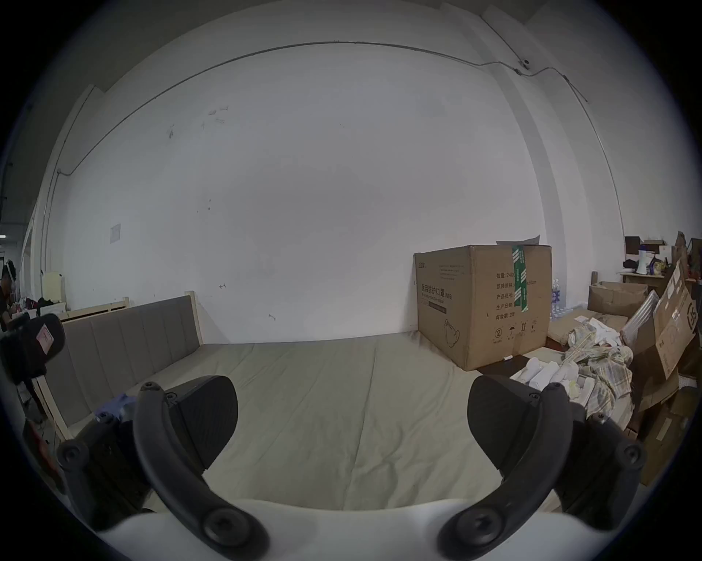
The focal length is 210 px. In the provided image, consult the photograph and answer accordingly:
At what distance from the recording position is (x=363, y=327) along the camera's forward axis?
127.0cm

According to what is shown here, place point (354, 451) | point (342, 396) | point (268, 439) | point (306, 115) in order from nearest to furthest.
point (354, 451), point (268, 439), point (342, 396), point (306, 115)

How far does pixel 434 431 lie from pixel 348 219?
3.722ft

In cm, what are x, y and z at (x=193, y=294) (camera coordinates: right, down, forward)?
(-109.2, 9.5, 117.4)

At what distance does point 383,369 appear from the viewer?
2.651 ft

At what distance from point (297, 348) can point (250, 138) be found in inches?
57.51

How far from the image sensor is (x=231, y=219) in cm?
117.7

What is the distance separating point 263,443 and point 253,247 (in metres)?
1.091

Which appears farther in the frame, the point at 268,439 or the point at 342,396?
the point at 342,396

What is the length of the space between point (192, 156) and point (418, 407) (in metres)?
2.059

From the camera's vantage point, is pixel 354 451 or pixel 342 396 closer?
pixel 354 451

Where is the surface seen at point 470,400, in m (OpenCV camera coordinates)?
(0.059, 0.060, 0.081)

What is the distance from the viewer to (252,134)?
3.751 feet

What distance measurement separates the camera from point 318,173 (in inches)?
46.99

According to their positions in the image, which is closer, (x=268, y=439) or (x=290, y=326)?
(x=268, y=439)

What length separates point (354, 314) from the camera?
1263 mm

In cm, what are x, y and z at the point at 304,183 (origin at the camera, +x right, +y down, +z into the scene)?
(-29.5, -61.4, 119.3)

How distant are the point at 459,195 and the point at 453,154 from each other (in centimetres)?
33.3

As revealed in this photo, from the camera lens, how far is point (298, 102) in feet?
3.752

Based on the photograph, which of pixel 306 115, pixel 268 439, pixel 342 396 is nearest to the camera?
pixel 268 439

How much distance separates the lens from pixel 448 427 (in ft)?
1.388

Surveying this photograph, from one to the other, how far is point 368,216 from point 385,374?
900 mm

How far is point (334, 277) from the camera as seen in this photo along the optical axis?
48.93 inches
